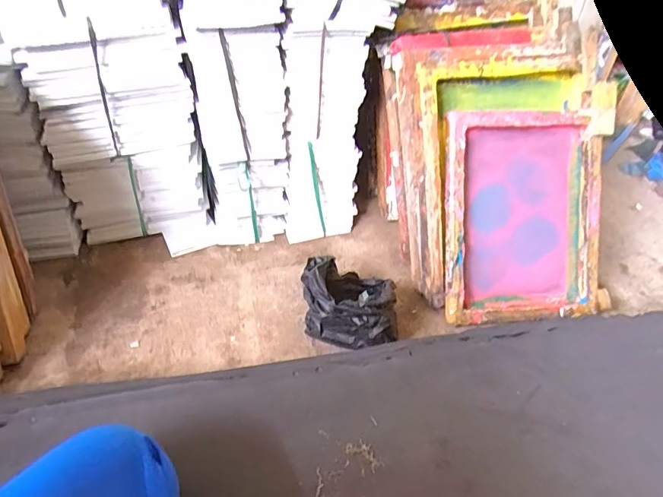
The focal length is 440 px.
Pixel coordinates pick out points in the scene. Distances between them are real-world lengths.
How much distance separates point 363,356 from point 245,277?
33.9 cm

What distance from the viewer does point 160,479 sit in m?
0.453

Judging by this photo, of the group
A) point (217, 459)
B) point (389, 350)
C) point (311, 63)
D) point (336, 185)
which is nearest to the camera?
point (217, 459)

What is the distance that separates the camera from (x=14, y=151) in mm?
798

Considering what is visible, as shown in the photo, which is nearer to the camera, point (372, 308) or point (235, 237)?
point (372, 308)

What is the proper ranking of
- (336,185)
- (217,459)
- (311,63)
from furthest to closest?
(336,185), (311,63), (217,459)

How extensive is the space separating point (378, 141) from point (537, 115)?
0.341 m

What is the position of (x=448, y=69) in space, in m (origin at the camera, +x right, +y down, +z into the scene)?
(0.198, -0.302, 0.747)

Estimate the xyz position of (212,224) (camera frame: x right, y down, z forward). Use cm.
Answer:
(-27.9, -5.6, 104.0)

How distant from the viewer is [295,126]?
85.0 cm

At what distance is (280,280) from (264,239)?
143 mm

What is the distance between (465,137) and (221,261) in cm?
55.5

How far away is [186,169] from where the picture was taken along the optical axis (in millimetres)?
938

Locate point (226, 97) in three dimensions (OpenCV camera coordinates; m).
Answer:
(-0.213, -0.307, 0.903)

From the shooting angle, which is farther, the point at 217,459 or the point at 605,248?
the point at 605,248

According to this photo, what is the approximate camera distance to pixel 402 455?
1.971ft

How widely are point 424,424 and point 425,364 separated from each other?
0.091m

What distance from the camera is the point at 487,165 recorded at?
0.822 m

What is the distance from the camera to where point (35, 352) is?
768 millimetres

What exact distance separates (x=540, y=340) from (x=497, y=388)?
0.392 feet

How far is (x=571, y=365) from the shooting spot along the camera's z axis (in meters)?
0.686

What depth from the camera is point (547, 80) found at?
32.09 inches

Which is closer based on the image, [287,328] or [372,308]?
[372,308]
